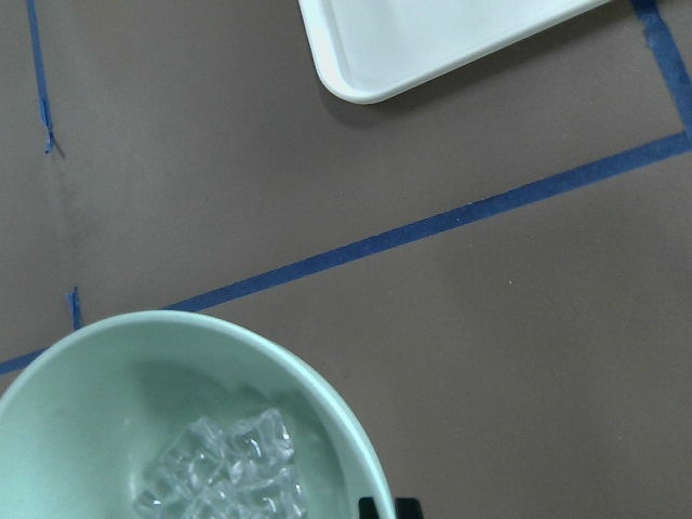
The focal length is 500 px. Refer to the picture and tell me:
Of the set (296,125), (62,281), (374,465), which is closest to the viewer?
(374,465)

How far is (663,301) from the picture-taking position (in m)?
0.228

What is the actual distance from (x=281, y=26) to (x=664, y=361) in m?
0.284

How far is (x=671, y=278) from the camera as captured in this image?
227 millimetres

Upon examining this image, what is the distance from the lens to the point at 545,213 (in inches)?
9.85

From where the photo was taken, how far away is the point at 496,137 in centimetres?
26.2

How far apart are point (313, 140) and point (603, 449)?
0.740ft

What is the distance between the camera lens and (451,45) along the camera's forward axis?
0.889ft

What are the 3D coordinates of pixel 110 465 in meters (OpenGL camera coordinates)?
(-0.095, -0.083, -0.199)

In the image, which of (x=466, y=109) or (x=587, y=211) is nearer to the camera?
(x=587, y=211)

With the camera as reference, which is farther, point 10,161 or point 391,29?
point 10,161

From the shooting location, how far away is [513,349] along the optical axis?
0.252 metres

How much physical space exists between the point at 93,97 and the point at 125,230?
0.111 m

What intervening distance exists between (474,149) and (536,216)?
0.048 meters

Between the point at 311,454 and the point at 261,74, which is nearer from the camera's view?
the point at 311,454

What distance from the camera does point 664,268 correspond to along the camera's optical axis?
22.9 cm

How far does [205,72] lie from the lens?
0.340 meters

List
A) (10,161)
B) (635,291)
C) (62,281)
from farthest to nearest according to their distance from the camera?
1. (10,161)
2. (62,281)
3. (635,291)

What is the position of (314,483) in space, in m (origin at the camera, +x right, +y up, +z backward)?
(-0.013, -0.087, -0.194)

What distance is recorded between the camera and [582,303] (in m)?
0.241

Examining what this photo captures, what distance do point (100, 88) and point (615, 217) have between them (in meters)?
0.363

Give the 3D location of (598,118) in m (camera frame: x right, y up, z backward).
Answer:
(0.122, 0.068, -0.243)

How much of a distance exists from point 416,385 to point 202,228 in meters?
0.172
